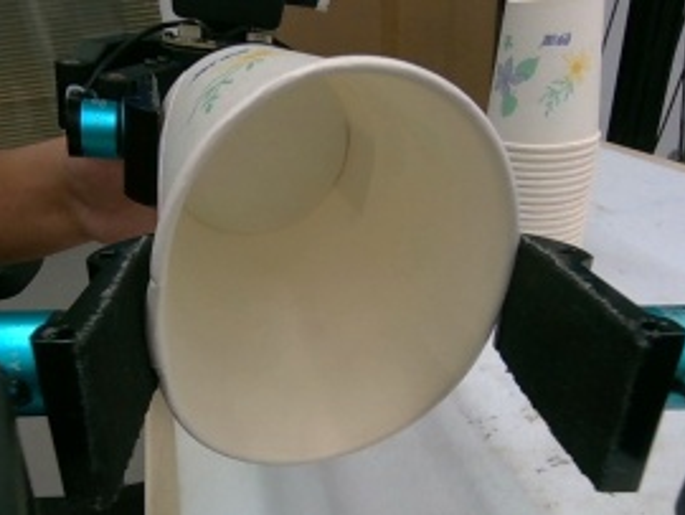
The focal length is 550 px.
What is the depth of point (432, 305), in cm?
12.0
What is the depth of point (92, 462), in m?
0.08
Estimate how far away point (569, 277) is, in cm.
8.7
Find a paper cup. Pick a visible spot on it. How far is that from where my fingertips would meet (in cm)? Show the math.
Where the fingertips would meet: at (332, 336), depth ~ 11.2 cm
Paper cup: at (331, 260), depth ~ 15.3 cm
Ahead = object depth - fingertip depth = 15.3 - 11.2 = 4.1 cm
Right of the fingertips ~ 0.3 cm
Down from the fingertips ~ -1.9 cm
Straight-line distance = sqrt(ahead**2 + right**2 + down**2) = sqrt(4.1**2 + 0.3**2 + (-1.9)**2) = 4.5 cm
